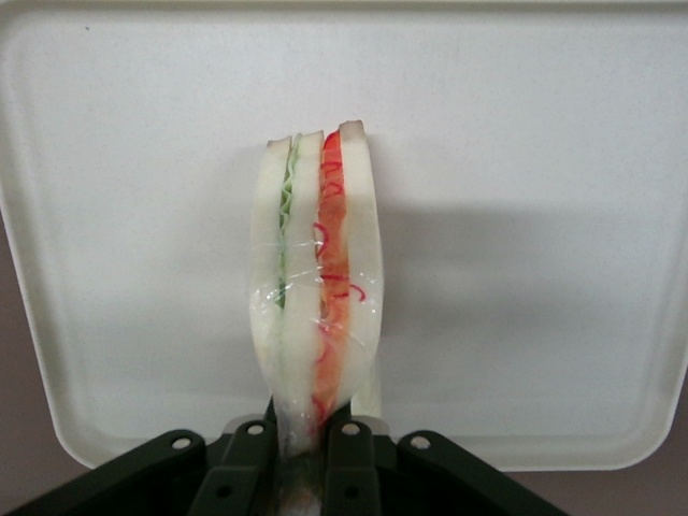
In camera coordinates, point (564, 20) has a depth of 8 inches.
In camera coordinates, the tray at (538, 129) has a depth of 8 inches.
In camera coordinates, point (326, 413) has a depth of 5 inches.
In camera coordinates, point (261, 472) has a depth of 4 inches.
